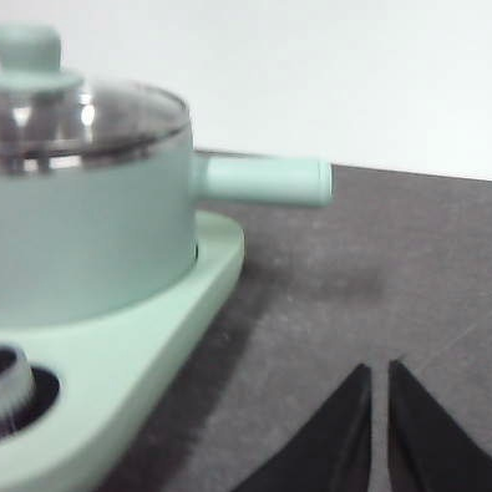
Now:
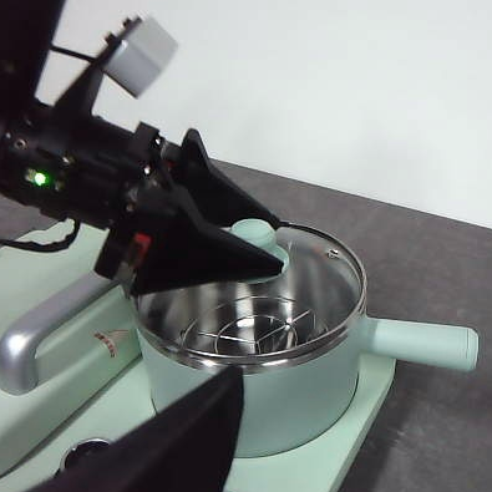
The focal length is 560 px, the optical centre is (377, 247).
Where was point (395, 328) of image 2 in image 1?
[233, 166]
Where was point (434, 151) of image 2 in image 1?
[270, 87]
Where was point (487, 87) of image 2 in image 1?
[315, 10]
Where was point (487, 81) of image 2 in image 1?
[314, 3]
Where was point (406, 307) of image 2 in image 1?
[257, 225]
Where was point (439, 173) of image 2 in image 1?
[279, 112]
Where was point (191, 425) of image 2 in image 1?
on the gripper
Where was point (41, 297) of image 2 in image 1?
out of view
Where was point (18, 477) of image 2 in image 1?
out of view
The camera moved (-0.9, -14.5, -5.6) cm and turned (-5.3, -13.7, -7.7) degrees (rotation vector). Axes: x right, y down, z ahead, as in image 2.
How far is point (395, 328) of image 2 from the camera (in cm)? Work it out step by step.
In image 1: (233, 166)
Lens distortion: small
With the camera's turn undone = (233, 166) rotated by (5.3, 13.7, 7.7) degrees = (384, 106)
Parallax in y = 106 - 328 = -222 px
Pixels from centre = 106 - 247 = -141 px
Depth = (focal length * move down - pixels from centre * move ahead) / parallax = (560 * (-14.5) - (-141) * (-5.6)) / (-222) = (-8120 - 789.6) / (-222) = -8909.6 / (-222) = 40.1 cm
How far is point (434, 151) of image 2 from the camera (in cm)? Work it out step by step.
In image 1: (270, 87)
Lens distortion: small
With the camera's turn undone = (270, 87) rotated by (5.3, 13.7, 7.7) degrees = (430, 27)
Parallax in y = 27 - 151 = -124 px
Pixels from centre = 27 - 247 = -220 px
Depth = (focal length * move down - pixels from centre * move ahead) / parallax = (560 * (-14.5) - (-220) * (-5.6)) / (-124) = (-8120 - 1232) / (-124) = -9352 / (-124) = 75.4 cm
